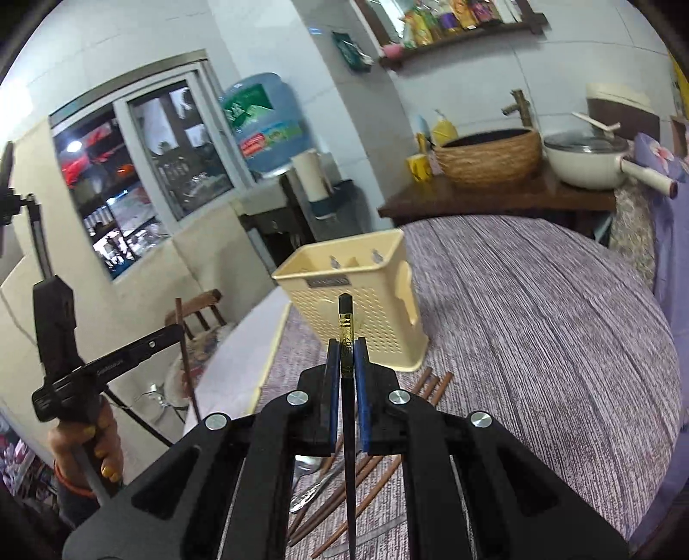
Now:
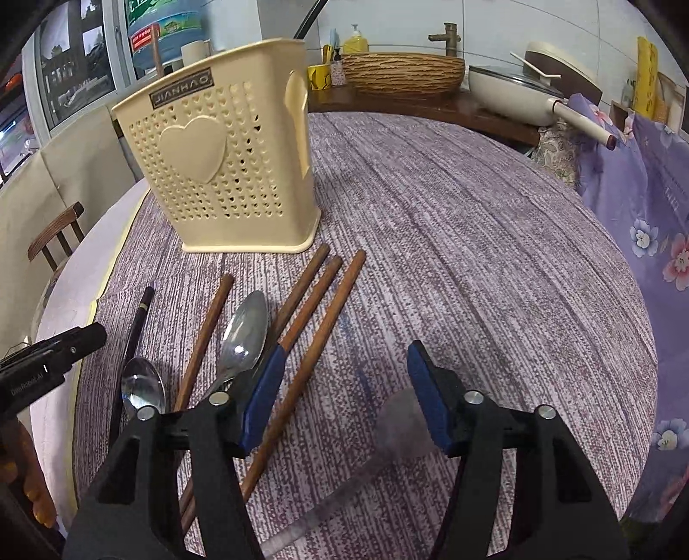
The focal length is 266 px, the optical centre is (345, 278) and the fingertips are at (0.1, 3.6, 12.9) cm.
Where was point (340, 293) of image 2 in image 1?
[434, 400]
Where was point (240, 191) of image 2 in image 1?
[373, 338]
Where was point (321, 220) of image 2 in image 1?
[428, 345]
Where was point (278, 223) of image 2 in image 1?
[398, 356]
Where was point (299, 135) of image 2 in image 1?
[407, 303]
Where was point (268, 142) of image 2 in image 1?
[389, 316]
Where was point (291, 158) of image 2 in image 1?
[405, 322]
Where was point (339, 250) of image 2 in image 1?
[438, 371]
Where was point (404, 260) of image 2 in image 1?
[478, 378]
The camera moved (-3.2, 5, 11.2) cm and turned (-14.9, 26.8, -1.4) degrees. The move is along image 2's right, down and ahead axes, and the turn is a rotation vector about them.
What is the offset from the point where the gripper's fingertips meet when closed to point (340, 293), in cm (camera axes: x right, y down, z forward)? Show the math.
In image 1: (434, 400)
Lens distortion: too large to triangulate
Estimated depth ≈ 17.1 cm
Right of the camera = (x - centre x) * depth / focal length = (340 - 345) * 17.1 / 266 = -0.3 cm
Down from the camera = (y - centre y) * depth / focal length = (293 - 278) * 17.1 / 266 = 1.0 cm
From the fingertips = (right, down, depth) - fingertips = (-0.3, 1.0, 17.1) - (0.1, 3.6, 12.9) = (-0.4, -2.6, 4.2) cm
Would the fingertips close on that exact spot? no
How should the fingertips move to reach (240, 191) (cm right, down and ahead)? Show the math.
In image 1: (373, 338)
Lens distortion: too large to triangulate
Estimated depth ≈ 16.6 cm
Right of the camera ≈ -7.2 cm
Down from the camera ≈ -6.0 cm
From the fingertips = (right, down, depth) - fingertips = (-7.2, -6.0, 16.6) - (0.1, 3.6, 12.9) = (-7.3, -9.6, 3.7) cm
Would the fingertips close on that exact spot? no
